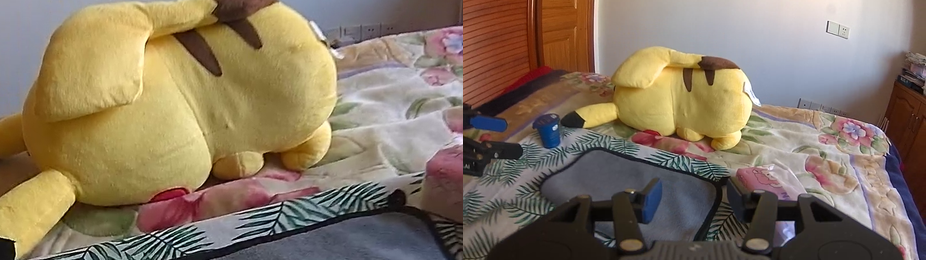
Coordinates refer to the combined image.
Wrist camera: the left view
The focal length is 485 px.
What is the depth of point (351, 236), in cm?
41.4
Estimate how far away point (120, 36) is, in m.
0.483
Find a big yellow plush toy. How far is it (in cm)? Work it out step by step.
Pixel: (182, 110)
Opposite edges: (96, 5), (157, 199)
Size in the image = sqrt((157 - 96)^2 + (199 - 5)^2) = 203 px
True size ≈ 22.5 cm
Depth = focal length * true size / size in the image = 485 * 22.5 / 203 = 53.8 cm
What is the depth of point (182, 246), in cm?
44.2
